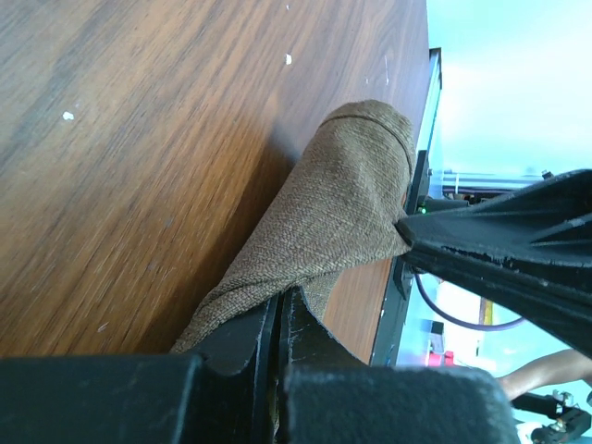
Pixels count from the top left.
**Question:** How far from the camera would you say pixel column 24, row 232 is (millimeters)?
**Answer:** 72 mm.

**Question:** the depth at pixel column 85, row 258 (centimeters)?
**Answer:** 8.3 cm.

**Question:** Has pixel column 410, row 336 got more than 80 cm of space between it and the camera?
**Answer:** No.

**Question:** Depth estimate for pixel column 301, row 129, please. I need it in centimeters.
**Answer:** 17.6 cm.

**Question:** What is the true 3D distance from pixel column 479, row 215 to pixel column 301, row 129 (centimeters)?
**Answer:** 9.0 cm.

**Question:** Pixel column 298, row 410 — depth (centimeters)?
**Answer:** 3.1 cm.

